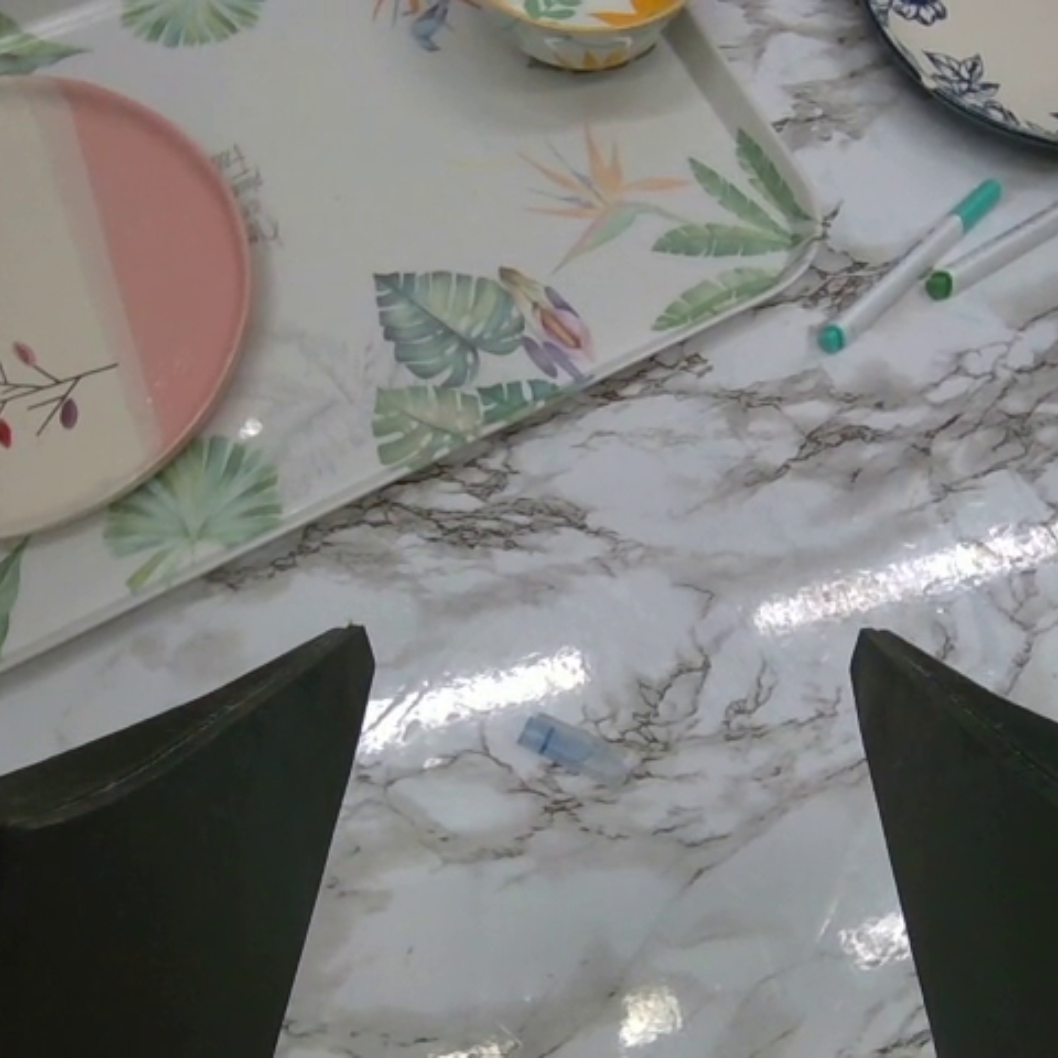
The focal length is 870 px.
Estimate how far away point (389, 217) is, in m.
0.389
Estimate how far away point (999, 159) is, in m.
0.424
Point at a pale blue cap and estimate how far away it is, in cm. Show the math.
Pixel: (571, 743)
Endpoints: (522, 728), (626, 771)
Apparent size = √((626 - 522)² + (771 - 728)²) = 113 px
Physical size ≈ 4.3 cm
Distance from the camera = focal length × physical size / apparent size = 870 × 4.3 / 113 = 33.1 cm
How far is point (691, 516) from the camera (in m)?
0.368
